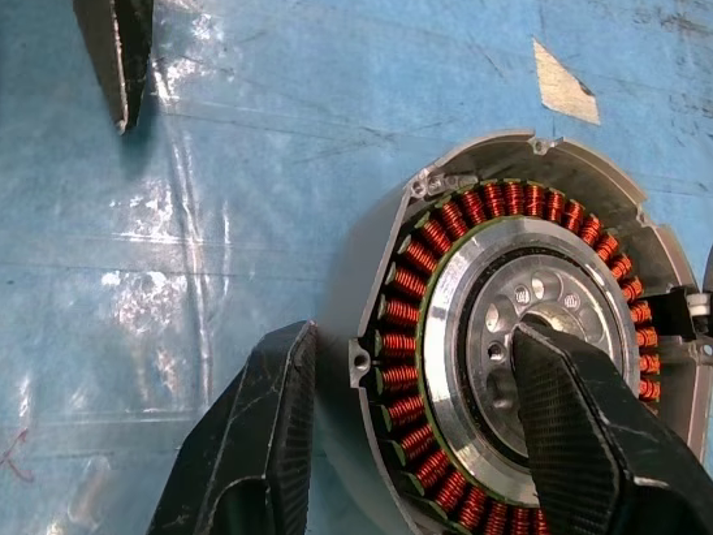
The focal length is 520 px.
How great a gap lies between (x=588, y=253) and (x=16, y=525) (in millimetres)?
127

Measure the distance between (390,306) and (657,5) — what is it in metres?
0.210

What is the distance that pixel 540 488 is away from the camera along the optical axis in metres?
0.089

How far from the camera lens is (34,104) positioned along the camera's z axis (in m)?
0.116

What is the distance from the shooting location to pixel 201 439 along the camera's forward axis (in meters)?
0.068

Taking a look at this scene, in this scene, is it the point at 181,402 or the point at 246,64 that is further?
the point at 246,64

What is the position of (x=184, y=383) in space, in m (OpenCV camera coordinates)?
(-0.037, 0.025, 0.108)

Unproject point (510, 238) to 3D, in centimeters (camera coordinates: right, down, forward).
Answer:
(3.2, -0.6, 10.8)

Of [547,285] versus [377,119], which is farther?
[377,119]

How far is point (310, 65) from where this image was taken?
145mm

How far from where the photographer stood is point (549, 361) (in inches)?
3.39

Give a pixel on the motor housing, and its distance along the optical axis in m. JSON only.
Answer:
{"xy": [479, 348], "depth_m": 0.102}

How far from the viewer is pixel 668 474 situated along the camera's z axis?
60 mm

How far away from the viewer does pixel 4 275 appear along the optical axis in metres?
0.103

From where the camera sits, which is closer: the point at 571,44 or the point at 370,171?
the point at 370,171

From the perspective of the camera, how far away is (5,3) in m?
0.121

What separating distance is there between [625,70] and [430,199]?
0.139 m

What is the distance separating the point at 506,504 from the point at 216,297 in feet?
0.245
